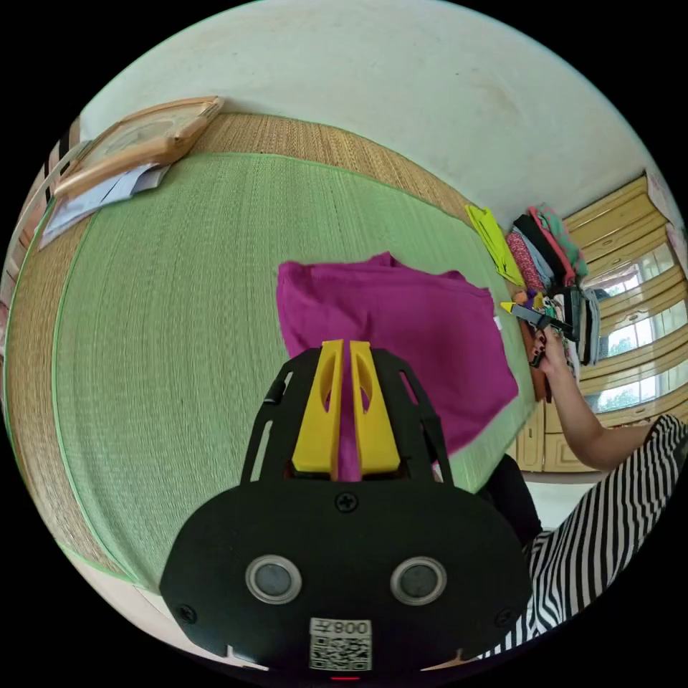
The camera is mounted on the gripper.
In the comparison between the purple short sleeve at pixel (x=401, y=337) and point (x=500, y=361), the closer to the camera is the purple short sleeve at pixel (x=401, y=337).
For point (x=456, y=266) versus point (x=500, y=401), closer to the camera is point (x=500, y=401).
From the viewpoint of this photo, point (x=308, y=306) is 25.5cm away.
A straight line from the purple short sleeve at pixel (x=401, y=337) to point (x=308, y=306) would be 16.0cm long.
